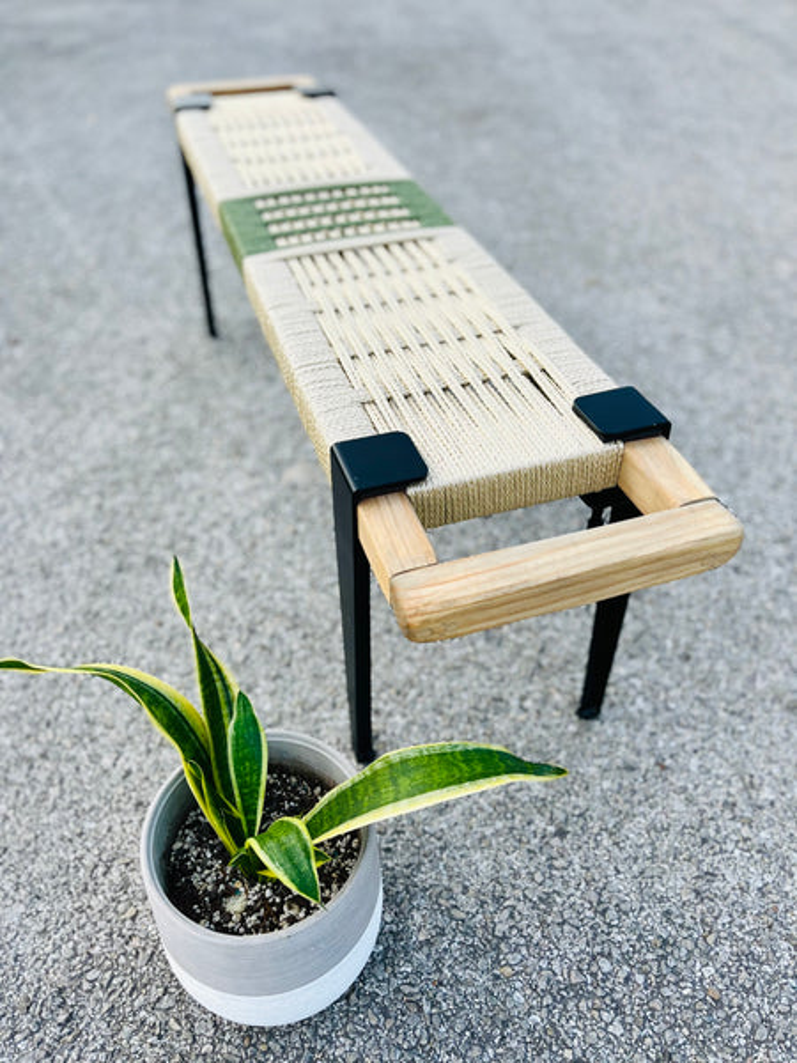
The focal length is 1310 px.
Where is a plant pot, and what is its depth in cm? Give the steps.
Pixel: (277, 955)
Opposite edges: (270, 736), (284, 1023)
Size in pixels = sqrt((284 - 270)**2 + (1023 - 736)**2) = 287 px
Physical size ~ 28.8 cm
Depth = focal length * physical size / size in pixels = 1310 * 28.8 / 287 = 131.5 cm
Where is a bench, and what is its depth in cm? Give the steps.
Pixel: (434, 385)
Opposite edges: (206, 87), (615, 645)
Size in pixels = sqrt((615 - 206)**2 + (645 - 87)**2) = 692 px
Physical size ~ 79.5 cm
Depth = focal length * physical size / size in pixels = 1310 * 79.5 / 692 = 150.5 cm
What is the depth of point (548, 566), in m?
1.26
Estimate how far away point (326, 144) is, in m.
2.10
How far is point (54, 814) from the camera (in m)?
1.61
